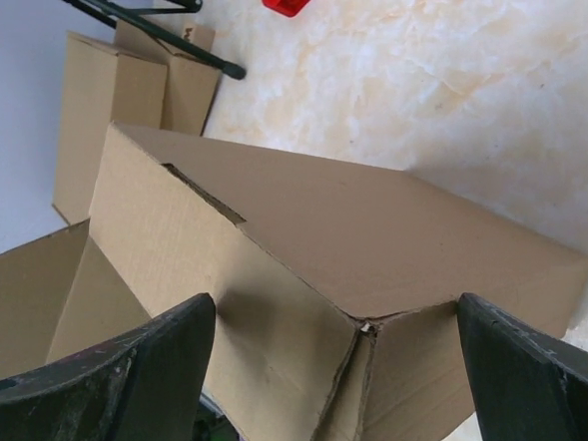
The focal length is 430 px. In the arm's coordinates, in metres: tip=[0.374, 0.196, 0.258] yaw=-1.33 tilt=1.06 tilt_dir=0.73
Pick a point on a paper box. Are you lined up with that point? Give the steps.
Paper box: at (333, 251)
Spot straight below the gripper: (336, 301)
Offset right in the picture ≈ -0.005 m
Offset up in the picture ≈ 0.017 m
Picture right, in the arm's axes = (cos(yaw), sin(yaw)) = (cos(-1.33), sin(-1.33)) = (0.238, -0.971)
Picture up, in the arm's axes = (-sin(yaw), cos(yaw)) = (0.971, 0.238)
Move = offset right × picture right + offset up × picture up = -0.005 × (0.238, -0.971) + 0.017 × (0.971, 0.238) = (0.015, 0.009) m
Goal = tip + move = (0.374, 0.196) + (0.015, 0.009) = (0.389, 0.205) m
Length of the move = √(0.015² + 0.009²) = 0.017 m
Lined up (within 0.02 m)? 0.017 < 0.02, so yes
